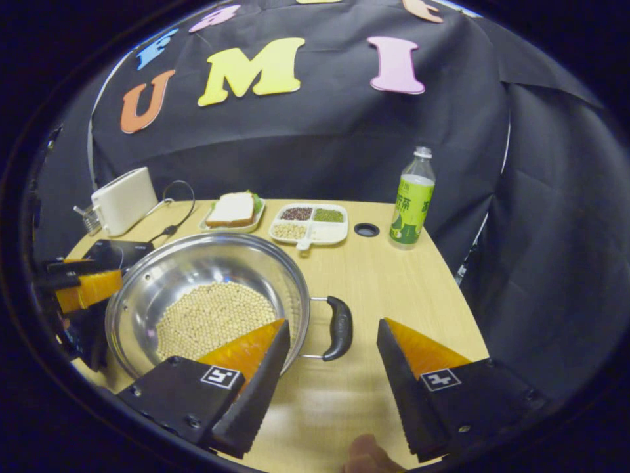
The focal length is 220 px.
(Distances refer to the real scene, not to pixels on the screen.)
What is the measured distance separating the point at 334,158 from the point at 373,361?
623 millimetres

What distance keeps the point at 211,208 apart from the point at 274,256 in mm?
354

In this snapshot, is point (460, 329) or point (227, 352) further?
point (460, 329)

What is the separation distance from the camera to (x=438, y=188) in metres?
0.624

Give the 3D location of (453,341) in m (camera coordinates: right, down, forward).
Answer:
(0.184, 0.163, 0.206)

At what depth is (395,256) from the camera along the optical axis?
1.219ft

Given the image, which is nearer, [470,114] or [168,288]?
[168,288]

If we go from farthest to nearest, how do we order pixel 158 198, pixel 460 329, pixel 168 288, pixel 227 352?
pixel 158 198 → pixel 168 288 → pixel 460 329 → pixel 227 352

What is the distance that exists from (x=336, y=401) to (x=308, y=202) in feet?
1.694

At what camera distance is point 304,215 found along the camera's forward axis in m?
0.494

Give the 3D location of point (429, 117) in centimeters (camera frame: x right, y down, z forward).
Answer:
(35.3, -43.9, 50.1)

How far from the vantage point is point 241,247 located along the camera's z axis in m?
0.303

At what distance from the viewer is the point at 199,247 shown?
0.304m

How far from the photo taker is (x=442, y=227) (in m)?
0.701

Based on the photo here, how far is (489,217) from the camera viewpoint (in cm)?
59.9

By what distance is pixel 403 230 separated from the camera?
367mm

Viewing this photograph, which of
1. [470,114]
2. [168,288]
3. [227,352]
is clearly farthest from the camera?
[470,114]

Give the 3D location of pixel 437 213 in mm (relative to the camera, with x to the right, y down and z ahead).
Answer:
(445, -97, 674)

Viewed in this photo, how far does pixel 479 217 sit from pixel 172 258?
95.0cm

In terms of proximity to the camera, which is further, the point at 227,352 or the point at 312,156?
the point at 312,156

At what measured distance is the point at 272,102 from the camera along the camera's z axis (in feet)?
1.760

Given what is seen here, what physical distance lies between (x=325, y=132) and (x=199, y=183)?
1.646 feet

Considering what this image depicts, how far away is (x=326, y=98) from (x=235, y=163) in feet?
1.257
